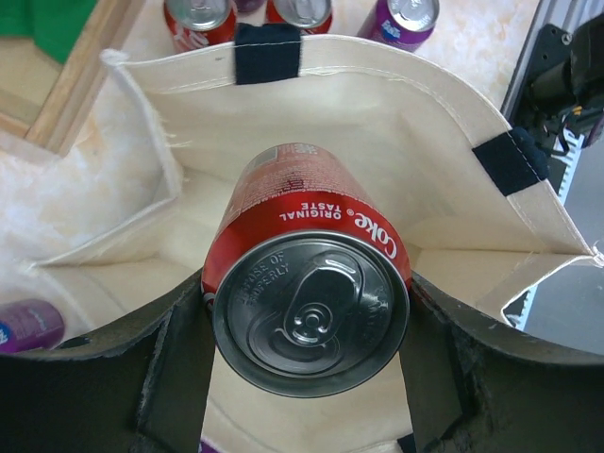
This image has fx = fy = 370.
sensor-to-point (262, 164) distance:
145 millimeters.
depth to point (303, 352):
106 millimeters.
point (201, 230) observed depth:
414 millimeters.
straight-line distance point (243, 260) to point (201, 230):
334 millimeters.
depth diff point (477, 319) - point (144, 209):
-316 millimeters.
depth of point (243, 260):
97 millimeters.
